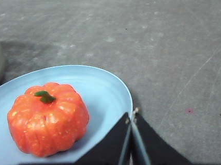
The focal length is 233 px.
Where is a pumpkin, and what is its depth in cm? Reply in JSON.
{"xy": [48, 118], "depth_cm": 22.4}
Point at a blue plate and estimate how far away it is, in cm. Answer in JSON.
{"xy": [102, 90], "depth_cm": 32.9}
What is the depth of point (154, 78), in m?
0.353
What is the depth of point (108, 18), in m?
0.566
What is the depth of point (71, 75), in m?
0.352
